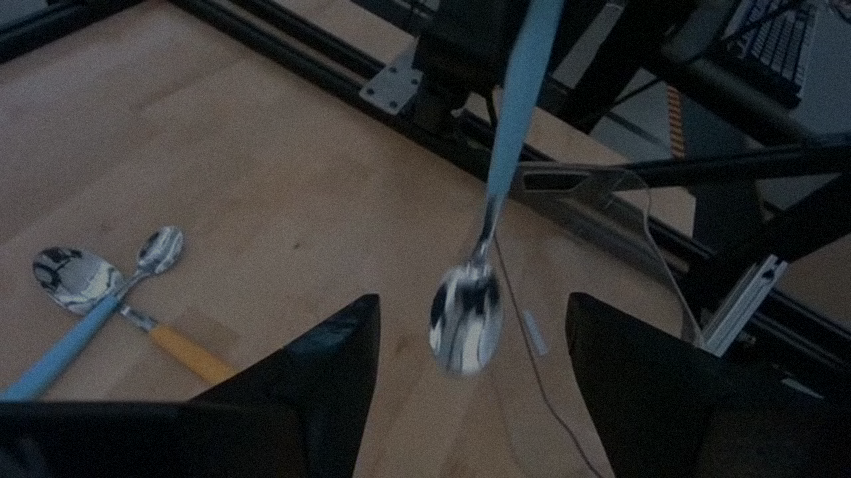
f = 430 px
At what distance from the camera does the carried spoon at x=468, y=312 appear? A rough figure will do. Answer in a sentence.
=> The image puts the carried spoon at x=468, y=312 at a depth of 16 cm.
